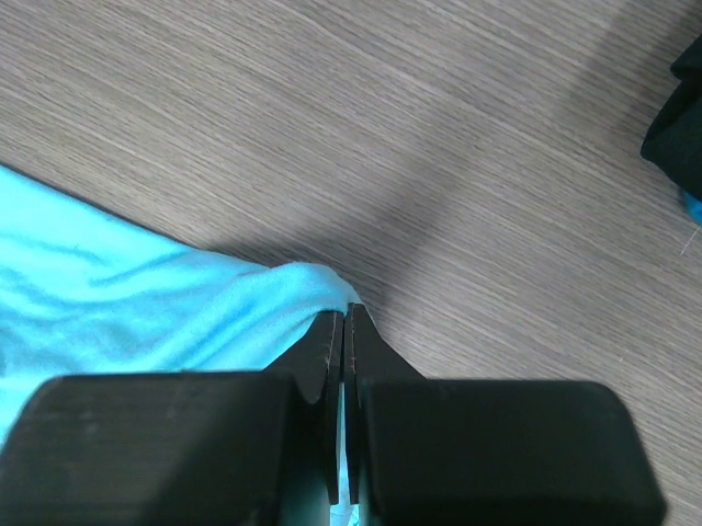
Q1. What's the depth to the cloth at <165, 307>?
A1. I'd say 22.3 cm.

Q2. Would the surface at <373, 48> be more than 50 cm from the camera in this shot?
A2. no

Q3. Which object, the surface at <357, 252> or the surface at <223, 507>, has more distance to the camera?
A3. The surface at <357, 252> sits farther back.

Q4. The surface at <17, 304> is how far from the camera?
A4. I'd estimate 23.2 cm.

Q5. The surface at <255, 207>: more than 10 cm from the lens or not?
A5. yes

